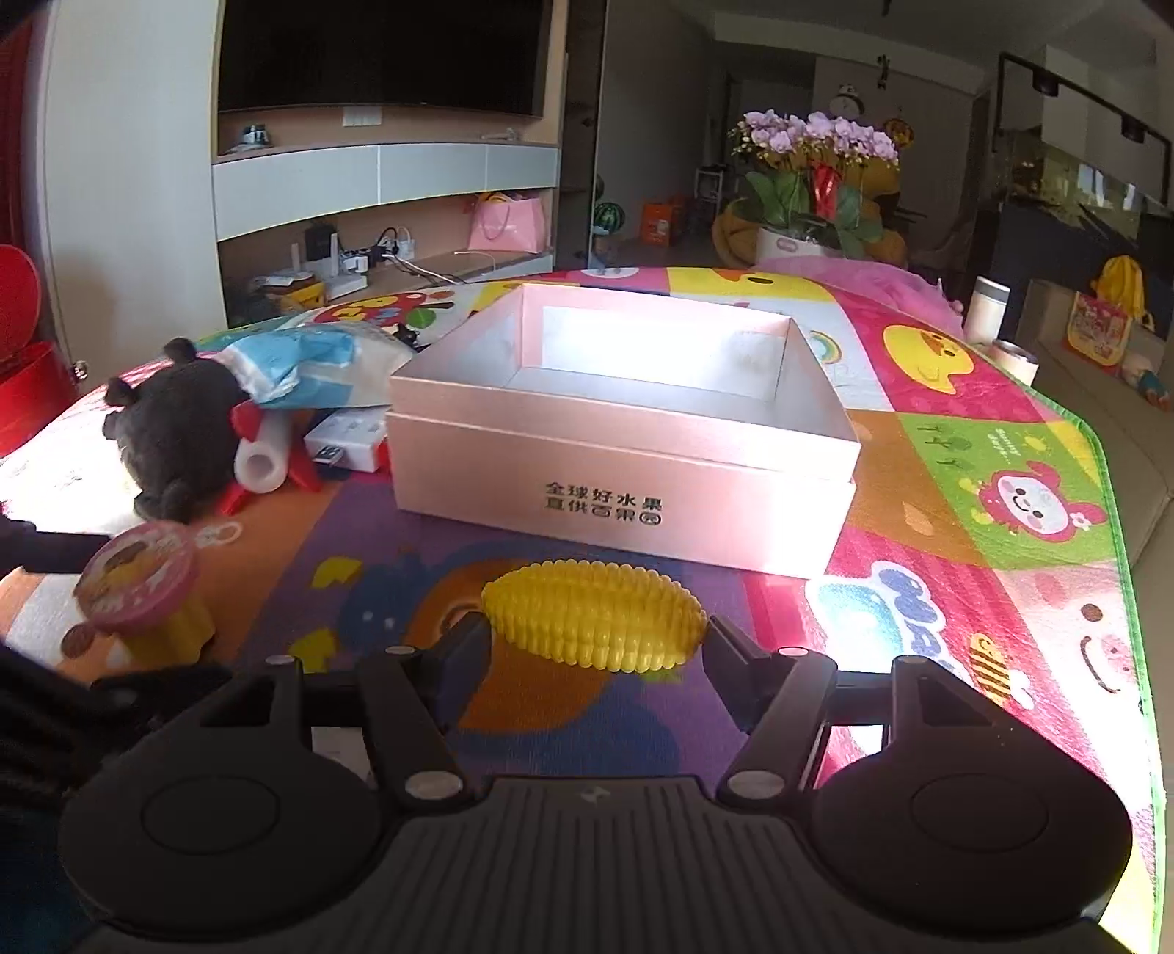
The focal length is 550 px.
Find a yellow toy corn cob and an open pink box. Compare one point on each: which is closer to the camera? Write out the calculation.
Yellow toy corn cob: at (595, 616), depth ≈ 11.9 cm
Open pink box: at (624, 506), depth ≈ 22.3 cm
Compare the depths: 11.9 < 22.3
Closer to the camera: yellow toy corn cob
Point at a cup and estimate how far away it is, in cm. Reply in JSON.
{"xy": [144, 587], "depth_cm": 13.6}
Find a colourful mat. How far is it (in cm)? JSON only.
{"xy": [991, 470], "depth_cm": 37.2}
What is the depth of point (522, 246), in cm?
221.1
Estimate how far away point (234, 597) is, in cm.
19.3
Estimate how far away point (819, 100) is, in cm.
409.0
